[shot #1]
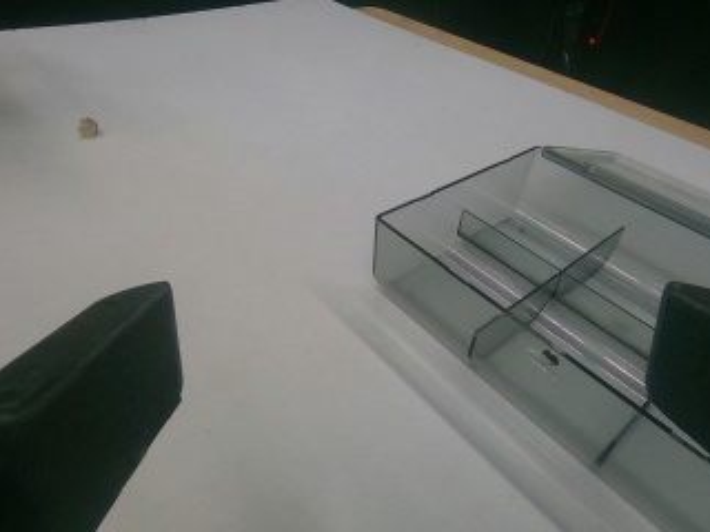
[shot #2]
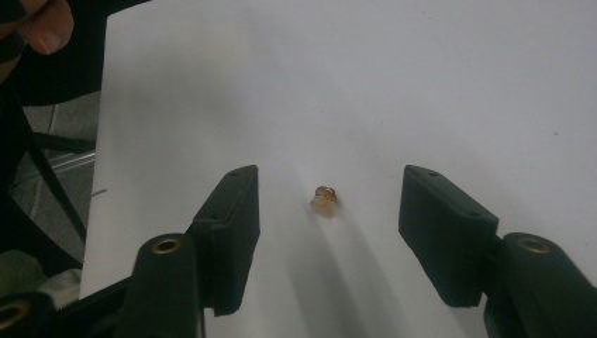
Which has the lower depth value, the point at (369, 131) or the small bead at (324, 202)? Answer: the small bead at (324, 202)
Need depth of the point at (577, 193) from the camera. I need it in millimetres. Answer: 132 millimeters
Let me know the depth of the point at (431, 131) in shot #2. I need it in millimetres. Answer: 162 millimeters
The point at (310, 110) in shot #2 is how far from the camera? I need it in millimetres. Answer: 182 millimeters
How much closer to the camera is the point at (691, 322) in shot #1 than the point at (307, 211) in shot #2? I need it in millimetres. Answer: 65 millimeters
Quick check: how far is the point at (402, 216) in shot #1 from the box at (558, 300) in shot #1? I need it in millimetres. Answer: 86 millimeters
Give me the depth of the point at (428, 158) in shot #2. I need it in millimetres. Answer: 153 millimeters
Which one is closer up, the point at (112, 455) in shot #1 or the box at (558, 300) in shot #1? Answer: the point at (112, 455) in shot #1
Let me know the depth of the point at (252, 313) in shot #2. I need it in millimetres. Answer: 121 millimeters
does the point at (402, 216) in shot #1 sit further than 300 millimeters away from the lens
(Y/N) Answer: N
